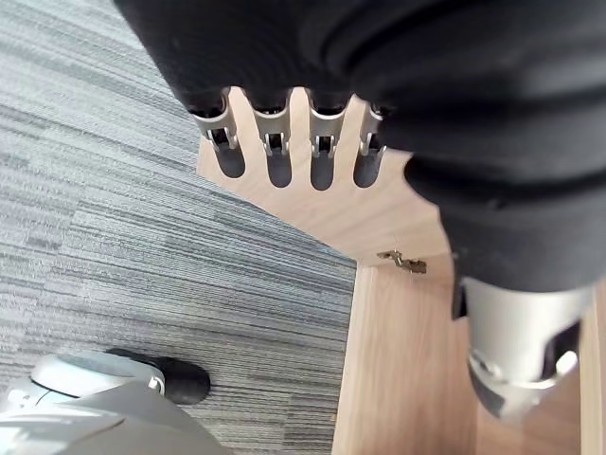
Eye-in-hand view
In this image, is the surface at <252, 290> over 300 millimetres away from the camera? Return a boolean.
True

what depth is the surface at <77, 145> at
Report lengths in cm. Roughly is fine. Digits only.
53

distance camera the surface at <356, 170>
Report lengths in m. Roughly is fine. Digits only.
0.15

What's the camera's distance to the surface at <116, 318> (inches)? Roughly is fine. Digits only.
20

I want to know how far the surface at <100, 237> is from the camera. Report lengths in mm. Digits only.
523

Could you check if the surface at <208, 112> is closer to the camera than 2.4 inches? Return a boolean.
False

